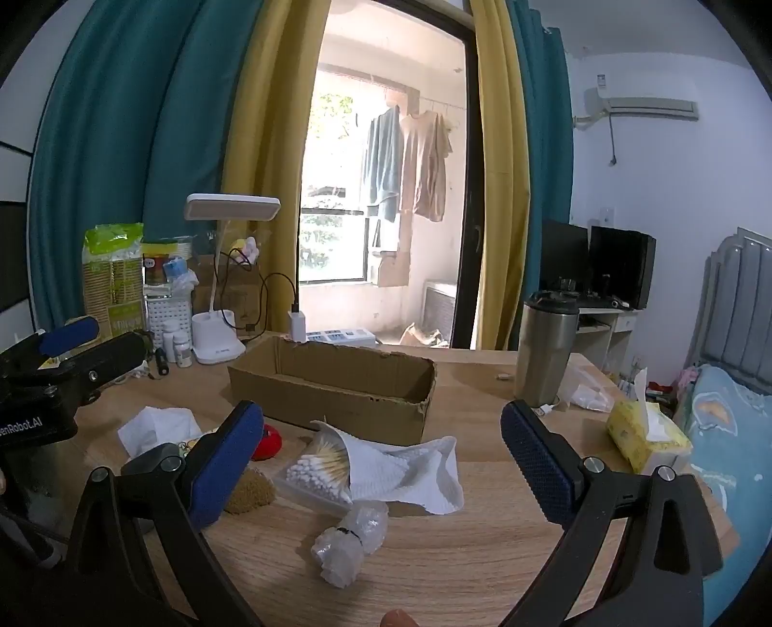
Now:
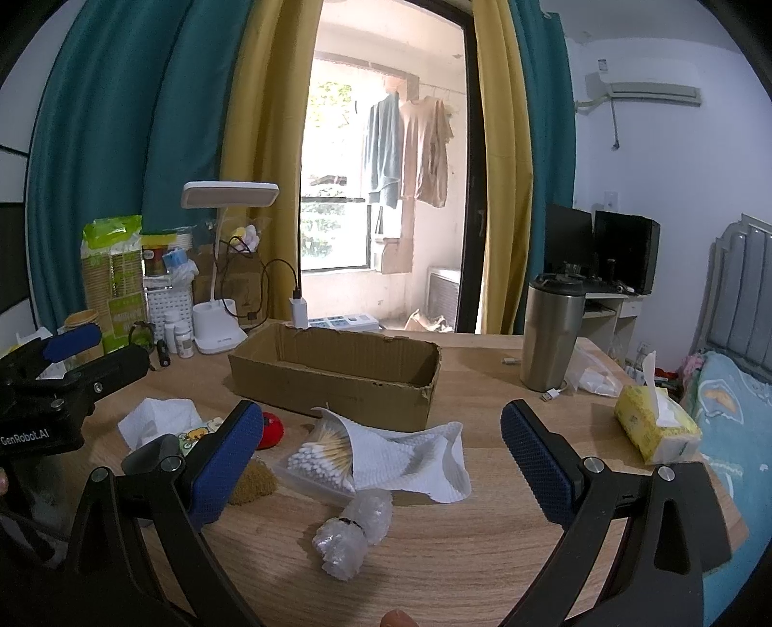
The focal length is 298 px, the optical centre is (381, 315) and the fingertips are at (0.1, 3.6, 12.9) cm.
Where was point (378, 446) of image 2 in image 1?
[374, 459]
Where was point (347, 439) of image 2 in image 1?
[344, 452]
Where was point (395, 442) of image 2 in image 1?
[391, 456]
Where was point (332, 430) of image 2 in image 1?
[329, 443]
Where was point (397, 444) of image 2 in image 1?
[393, 457]
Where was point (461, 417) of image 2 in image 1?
[455, 432]
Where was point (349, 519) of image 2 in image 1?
[347, 529]
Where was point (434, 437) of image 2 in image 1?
[429, 451]
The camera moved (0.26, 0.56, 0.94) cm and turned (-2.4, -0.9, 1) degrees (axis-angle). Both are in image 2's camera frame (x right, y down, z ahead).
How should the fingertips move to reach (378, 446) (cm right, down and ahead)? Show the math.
In image 1: (374, 459)
Lens distortion: small
With the camera's turn undone = (374, 459) rotated by (2.4, 0.9, -1) degrees = (381, 444)
Shift in x = 381 - 378 = 3 px, too small to triangulate
Estimated depth: about 26.5 cm
Right of the camera: about -0.3 cm
Down from the camera: about 12.5 cm
Offset = (right, down, depth) - fingertips = (-0.3, 12.5, 26.5) - (0.1, 3.6, 12.9) = (-0.4, 8.9, 13.6) cm
Between the fingers? no
